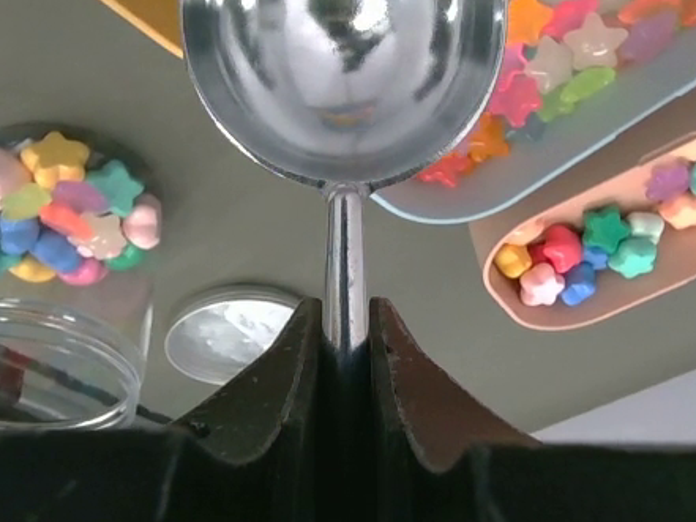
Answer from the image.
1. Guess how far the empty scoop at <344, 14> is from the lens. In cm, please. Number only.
10.7
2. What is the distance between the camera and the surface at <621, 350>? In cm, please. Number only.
44.3
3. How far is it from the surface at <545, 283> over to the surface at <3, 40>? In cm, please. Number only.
25.8
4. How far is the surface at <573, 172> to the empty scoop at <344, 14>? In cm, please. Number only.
17.0
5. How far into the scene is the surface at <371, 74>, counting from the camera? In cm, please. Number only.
11.1
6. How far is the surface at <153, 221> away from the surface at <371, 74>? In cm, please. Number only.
18.0
